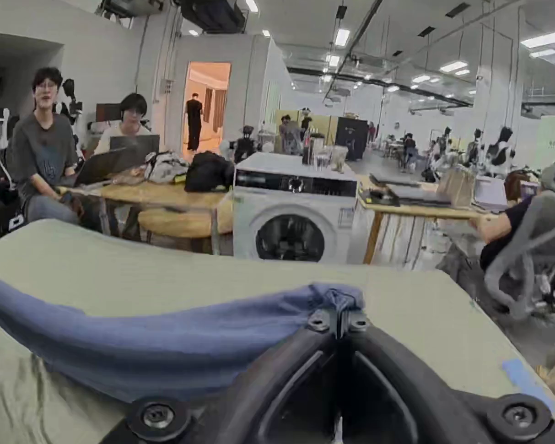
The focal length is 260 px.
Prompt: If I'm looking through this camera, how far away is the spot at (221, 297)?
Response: 0.76 m

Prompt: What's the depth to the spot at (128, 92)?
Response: 4.85 m

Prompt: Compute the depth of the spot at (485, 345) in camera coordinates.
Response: 0.51 m

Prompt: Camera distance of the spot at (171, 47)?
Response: 4.97 m

